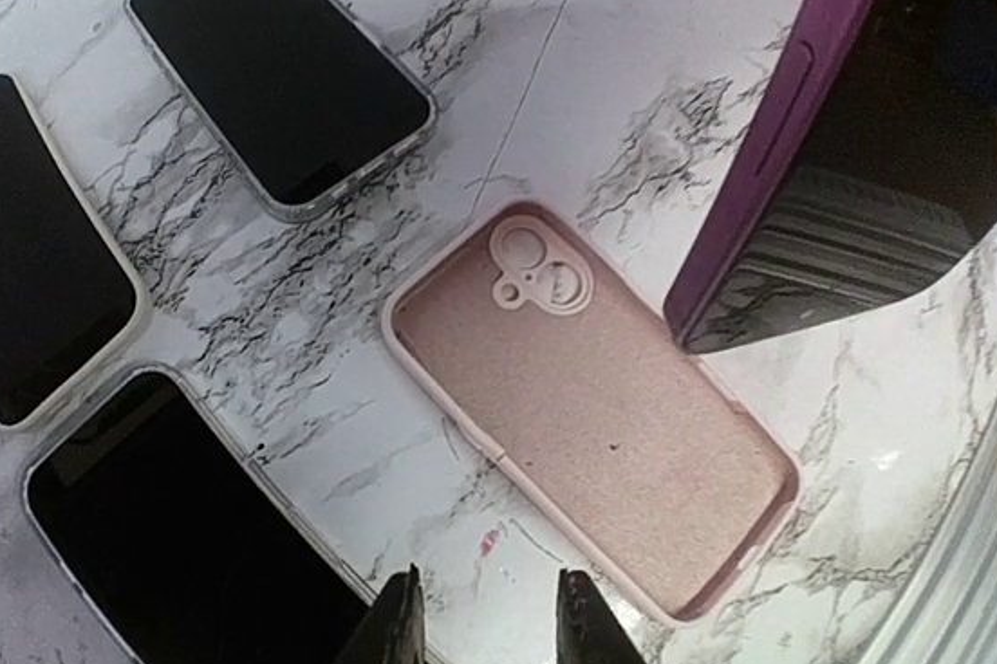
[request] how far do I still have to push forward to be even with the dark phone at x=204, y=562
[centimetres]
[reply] 4.6
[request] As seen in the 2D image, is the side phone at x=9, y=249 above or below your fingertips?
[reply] Above
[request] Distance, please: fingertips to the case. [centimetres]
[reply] 11.3
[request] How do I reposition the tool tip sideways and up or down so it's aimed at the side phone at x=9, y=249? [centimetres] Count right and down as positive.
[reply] (-17.5, -2.4)
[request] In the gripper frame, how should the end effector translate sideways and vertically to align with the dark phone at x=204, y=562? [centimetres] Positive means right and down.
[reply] (-8.5, 5.5)
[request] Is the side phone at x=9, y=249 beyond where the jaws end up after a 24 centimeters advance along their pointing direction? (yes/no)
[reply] No
